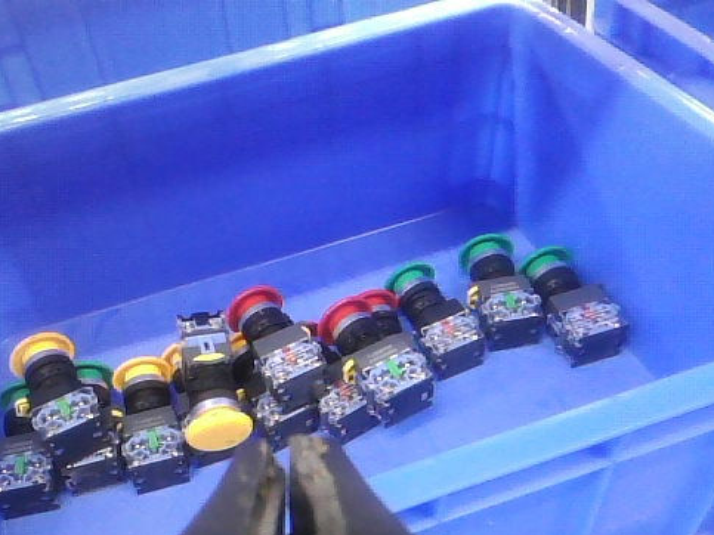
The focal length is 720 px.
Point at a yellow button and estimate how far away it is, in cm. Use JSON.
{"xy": [221, 427], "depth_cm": 40.1}
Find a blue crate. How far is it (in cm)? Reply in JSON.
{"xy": [698, 43], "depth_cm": 40.9}
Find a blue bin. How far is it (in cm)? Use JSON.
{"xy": [309, 163], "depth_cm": 50.8}
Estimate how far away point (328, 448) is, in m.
0.108
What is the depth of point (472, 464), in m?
0.240
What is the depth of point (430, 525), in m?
0.256
